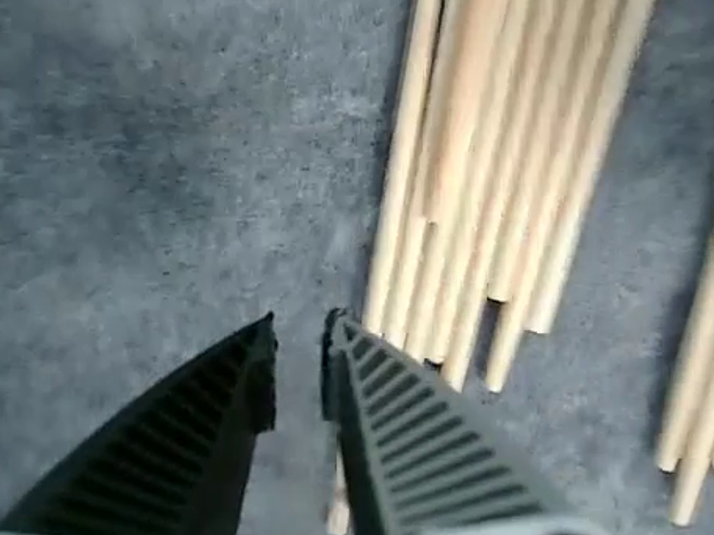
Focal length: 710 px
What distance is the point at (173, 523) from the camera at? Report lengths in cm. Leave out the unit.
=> 9
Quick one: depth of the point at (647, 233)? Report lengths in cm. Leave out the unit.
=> 17
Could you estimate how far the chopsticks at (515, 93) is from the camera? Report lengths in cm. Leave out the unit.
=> 17
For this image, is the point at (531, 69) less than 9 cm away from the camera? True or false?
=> False
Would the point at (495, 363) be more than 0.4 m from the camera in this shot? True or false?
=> False
